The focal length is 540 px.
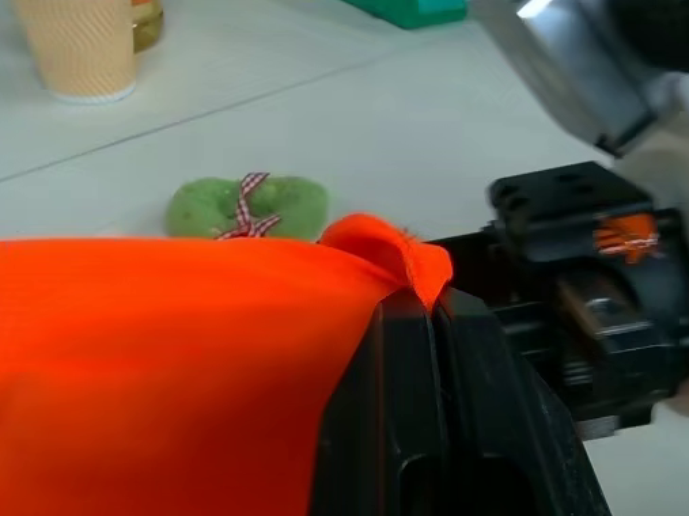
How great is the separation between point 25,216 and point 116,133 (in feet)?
0.284

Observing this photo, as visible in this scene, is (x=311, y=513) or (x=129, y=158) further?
(x=129, y=158)

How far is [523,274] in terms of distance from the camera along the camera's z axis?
0.116 meters

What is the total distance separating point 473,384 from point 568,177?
0.079 meters

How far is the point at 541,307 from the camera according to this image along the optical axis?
0.114m

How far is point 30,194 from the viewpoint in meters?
0.277

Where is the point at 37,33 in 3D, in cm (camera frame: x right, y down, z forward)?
(-18.1, -13.3, 32.6)

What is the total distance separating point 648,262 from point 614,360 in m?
0.027

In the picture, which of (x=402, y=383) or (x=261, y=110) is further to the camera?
(x=261, y=110)

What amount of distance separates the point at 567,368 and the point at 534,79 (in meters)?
0.065

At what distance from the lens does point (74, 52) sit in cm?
33.3

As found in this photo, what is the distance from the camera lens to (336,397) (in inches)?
2.76

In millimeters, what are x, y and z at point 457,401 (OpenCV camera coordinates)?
(14, 18, 65)

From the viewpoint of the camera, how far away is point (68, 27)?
1.058 feet

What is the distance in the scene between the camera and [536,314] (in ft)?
0.372

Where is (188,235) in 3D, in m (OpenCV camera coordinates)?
(-0.072, -0.010, 0.252)

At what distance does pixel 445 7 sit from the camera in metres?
0.534

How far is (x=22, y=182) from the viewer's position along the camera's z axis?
28.4 centimetres

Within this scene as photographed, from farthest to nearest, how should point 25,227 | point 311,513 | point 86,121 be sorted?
point 86,121, point 25,227, point 311,513

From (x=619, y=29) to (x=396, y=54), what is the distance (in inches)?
16.02

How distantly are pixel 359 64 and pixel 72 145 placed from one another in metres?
0.242

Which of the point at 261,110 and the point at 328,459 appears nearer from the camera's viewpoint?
the point at 328,459

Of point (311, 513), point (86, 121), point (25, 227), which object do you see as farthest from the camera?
point (86, 121)
